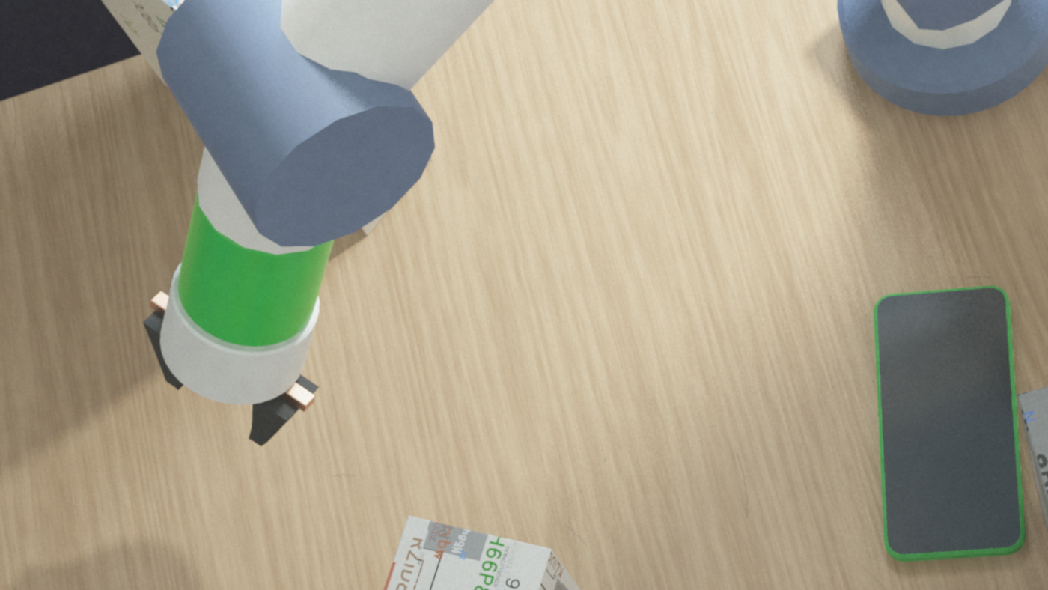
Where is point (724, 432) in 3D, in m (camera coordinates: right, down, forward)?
(0.109, 0.075, 1.519)

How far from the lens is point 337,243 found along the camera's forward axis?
63.86 inches

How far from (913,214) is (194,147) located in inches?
17.04

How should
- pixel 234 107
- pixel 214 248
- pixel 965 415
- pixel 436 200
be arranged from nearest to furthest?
pixel 234 107, pixel 214 248, pixel 965 415, pixel 436 200

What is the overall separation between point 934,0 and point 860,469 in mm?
252

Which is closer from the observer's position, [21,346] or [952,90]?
[952,90]

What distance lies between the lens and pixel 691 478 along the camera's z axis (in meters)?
1.513

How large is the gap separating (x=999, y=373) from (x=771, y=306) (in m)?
0.134

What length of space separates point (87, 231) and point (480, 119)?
0.803 ft

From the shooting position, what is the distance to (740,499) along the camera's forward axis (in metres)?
1.502

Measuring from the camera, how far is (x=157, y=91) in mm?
1693

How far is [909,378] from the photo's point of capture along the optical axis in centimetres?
149.8

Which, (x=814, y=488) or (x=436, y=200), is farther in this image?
(x=436, y=200)

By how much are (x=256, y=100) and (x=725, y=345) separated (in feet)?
1.240

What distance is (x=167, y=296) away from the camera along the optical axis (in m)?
1.465

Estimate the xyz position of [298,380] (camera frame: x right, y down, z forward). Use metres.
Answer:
(-0.117, 0.045, 1.458)

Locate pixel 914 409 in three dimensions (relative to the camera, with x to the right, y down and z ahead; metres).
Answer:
(0.208, 0.061, 1.490)

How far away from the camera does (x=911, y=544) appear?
146.1 cm

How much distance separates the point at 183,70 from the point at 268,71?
53 millimetres

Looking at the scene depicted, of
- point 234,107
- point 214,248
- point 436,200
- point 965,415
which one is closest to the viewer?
point 234,107

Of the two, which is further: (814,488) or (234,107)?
(814,488)

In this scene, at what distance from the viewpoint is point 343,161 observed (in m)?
1.277

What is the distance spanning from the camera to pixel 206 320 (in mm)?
1390
